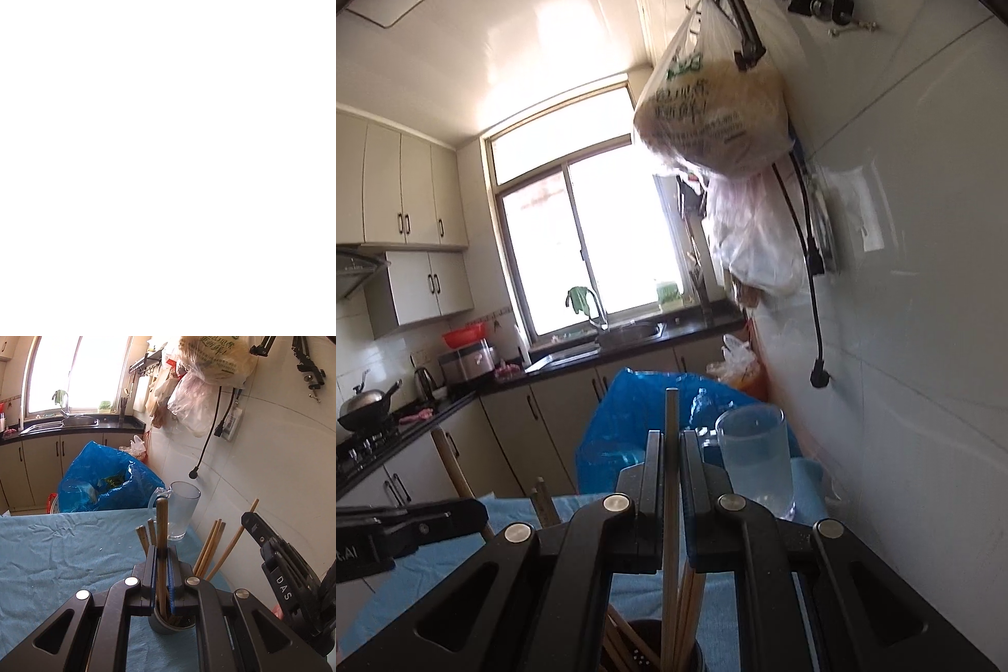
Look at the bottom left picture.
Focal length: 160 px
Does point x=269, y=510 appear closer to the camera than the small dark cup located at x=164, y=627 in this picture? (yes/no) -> No.
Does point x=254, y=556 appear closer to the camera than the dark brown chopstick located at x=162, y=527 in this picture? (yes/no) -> No.
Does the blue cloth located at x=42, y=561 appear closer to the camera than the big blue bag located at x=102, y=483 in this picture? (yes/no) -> Yes.
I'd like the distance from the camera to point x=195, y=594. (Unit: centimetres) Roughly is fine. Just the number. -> 7
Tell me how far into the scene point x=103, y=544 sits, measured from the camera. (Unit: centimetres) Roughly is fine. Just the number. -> 37
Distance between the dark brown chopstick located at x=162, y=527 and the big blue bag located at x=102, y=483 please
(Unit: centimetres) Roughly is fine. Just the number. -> 67
